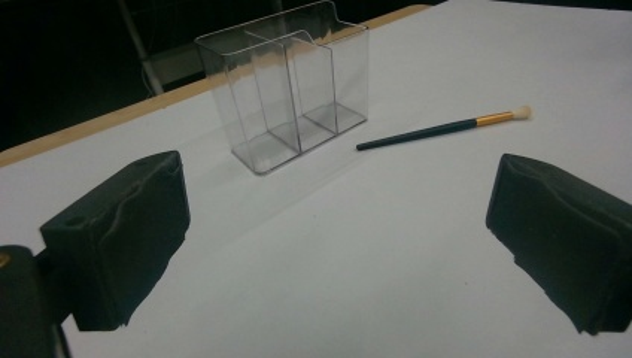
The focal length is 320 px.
> Compute the norm of the vector from point (349,315) to point (546,97). Measure in m. Tell me briefly.
Straight-line distance, point (349,315) to point (546,97): 0.299m.
> Compute the norm of the vector from point (21,205) to point (586,20). Measure in m. Tell me briefly.
Straight-line distance, point (21,205) to point (586,20): 0.730m.
> Compute the norm of the vector from point (114,58) to point (440,146). Measure in m. Tell me briefly.
Straight-line distance, point (114,58) to point (440,146): 1.626m.
